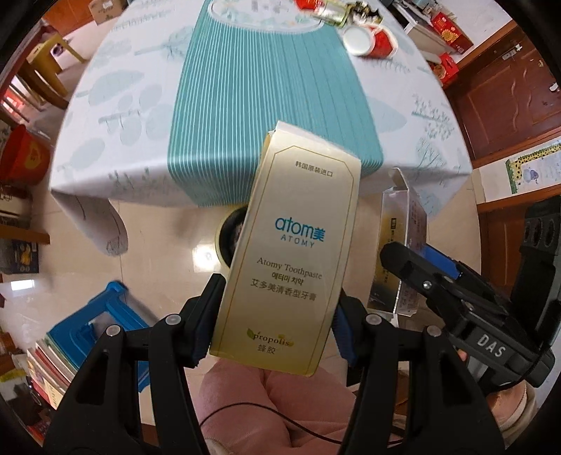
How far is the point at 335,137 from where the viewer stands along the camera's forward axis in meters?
0.212

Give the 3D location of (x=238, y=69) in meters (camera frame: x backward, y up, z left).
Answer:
(-0.204, 0.173, 0.043)

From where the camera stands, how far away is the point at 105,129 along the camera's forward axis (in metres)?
0.168

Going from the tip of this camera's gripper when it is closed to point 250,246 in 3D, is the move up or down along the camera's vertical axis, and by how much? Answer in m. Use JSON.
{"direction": "up", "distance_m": 0.023}

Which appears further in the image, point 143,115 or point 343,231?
point 143,115

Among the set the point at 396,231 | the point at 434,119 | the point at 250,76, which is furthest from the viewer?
the point at 434,119

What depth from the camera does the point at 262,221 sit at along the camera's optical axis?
9.7 cm

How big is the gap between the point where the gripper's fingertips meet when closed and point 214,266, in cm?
73.8

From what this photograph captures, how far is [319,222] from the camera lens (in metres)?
0.098

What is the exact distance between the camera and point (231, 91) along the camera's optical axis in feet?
0.651

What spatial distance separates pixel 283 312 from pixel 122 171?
19.5 cm

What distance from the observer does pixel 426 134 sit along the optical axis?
0.246m

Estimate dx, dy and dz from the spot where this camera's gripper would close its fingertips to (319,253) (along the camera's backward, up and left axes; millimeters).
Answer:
(35, 19, -20)

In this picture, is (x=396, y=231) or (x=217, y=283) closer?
(x=217, y=283)

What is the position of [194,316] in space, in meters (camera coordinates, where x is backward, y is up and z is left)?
(-0.077, -0.040, 0.033)

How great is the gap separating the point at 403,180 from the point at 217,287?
148 mm

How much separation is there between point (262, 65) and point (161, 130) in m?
0.141

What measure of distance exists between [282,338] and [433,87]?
480 mm

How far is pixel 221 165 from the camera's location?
0.192 meters

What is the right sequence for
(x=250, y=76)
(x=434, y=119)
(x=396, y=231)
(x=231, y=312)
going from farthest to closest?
(x=434, y=119) → (x=250, y=76) → (x=396, y=231) → (x=231, y=312)

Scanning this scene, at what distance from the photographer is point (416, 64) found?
28.3 centimetres

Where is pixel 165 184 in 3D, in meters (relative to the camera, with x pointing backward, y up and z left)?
(-0.206, 0.037, 0.116)

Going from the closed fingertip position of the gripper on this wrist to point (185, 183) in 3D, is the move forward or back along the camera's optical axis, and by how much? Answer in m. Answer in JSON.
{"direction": "forward", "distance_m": 0.080}

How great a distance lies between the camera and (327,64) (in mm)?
229

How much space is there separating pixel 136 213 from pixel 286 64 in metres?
0.840

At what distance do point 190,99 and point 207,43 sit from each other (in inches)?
4.25

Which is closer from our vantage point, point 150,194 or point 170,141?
point 170,141
